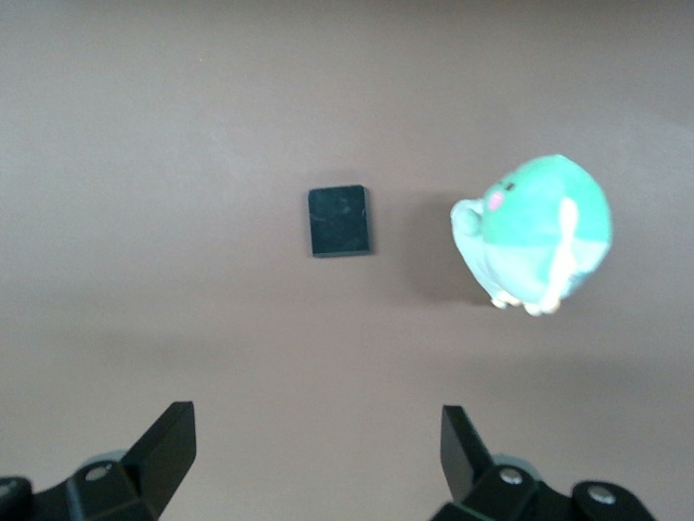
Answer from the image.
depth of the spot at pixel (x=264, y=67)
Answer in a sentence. It's about 20.3 inches away.
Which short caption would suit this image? A gripper facing a dark block and a teal plush toy.
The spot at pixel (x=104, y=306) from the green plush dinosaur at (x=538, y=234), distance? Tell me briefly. 21.4 inches or so.
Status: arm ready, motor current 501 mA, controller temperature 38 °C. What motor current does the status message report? The motor current is 501 mA.
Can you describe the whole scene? A dark, square-looking block lies near the middle of a plain greyish surface, with a teal and pale blue plush toy to its right. The toy has a pink cheek spot and casts a soft shadow to its left. Two black gripper fingers reach in from the bottom corners.
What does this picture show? It shows a dark block and a teal plush toy on a plain greyish surface, with two black gripper fingers at the bottom edge.
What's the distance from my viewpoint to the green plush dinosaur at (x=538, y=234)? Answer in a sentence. The depth is 13.3 inches.
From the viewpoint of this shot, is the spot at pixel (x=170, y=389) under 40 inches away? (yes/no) Yes
